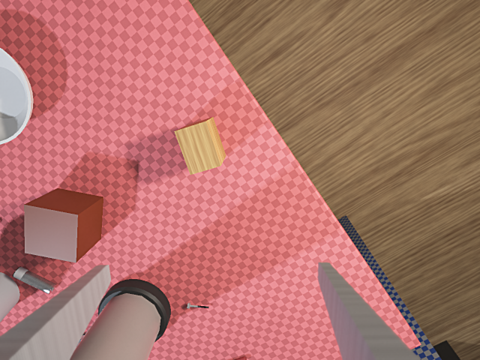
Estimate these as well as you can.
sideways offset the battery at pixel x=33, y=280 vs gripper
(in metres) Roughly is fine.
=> left by 0.26 m
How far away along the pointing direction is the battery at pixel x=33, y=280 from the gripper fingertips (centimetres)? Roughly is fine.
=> ~27 cm
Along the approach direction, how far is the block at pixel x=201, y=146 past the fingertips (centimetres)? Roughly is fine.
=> ~22 cm
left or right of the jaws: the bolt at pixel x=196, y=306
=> left
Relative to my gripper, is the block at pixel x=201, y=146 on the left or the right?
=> left
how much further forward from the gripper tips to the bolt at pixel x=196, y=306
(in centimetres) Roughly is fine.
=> ~26 cm
